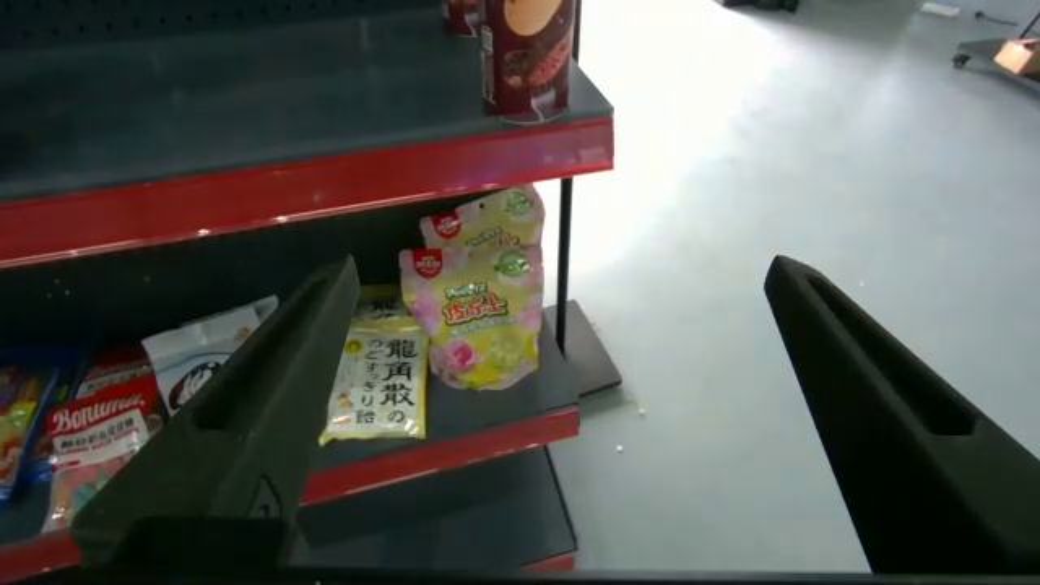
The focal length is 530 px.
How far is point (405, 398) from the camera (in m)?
0.701
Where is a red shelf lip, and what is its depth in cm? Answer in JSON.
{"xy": [77, 225], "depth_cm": 34.6}
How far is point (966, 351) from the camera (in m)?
1.536
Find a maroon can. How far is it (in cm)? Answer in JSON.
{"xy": [514, 99], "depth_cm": 37.6}
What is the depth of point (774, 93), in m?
2.427
